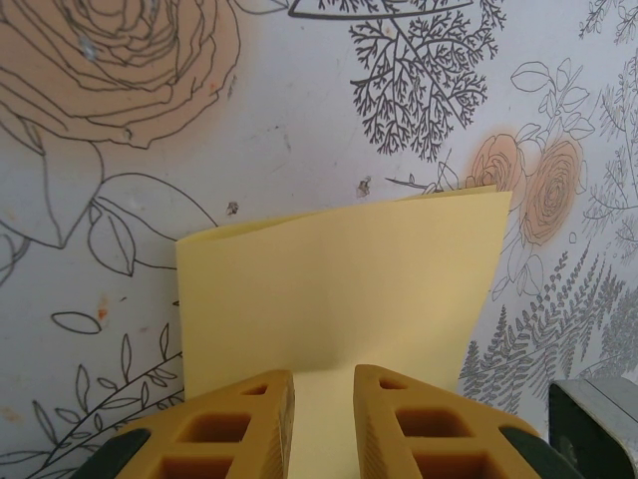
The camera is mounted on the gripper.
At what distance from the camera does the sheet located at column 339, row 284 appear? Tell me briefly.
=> Looks like 10.0 centimeters.
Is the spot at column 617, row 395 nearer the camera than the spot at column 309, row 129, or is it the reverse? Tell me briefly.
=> It looks like the spot at column 309, row 129 is nearer.
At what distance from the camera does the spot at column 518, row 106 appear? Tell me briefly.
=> Depth: 11.4 centimeters.
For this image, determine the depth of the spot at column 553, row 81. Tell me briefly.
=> 12.0 centimeters or so.
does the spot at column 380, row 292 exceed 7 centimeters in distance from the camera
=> Yep.
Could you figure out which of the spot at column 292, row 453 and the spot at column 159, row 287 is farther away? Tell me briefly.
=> That would be the spot at column 292, row 453.
